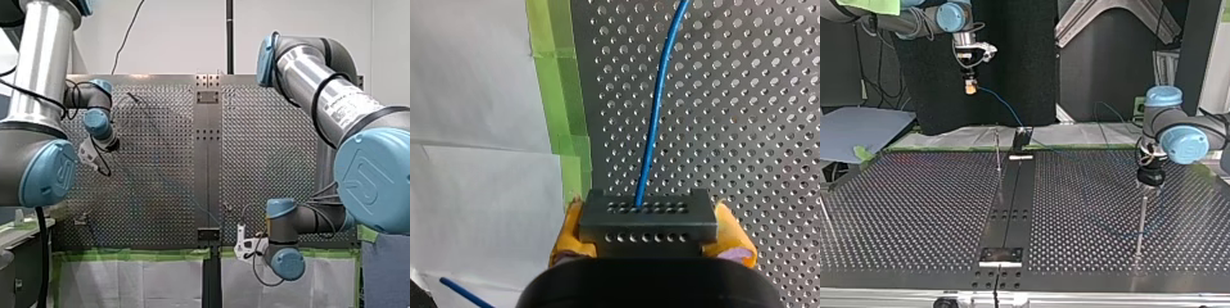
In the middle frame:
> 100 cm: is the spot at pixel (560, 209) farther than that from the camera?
no
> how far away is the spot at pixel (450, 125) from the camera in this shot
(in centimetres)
About 52.0 cm.
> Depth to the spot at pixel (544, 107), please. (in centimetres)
Approximately 47.1 cm.
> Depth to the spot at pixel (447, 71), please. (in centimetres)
The spot at pixel (447, 71) sits about 48.7 cm away.
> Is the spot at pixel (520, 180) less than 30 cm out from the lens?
no
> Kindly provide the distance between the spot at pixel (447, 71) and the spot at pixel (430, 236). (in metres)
Estimated: 0.278 m.
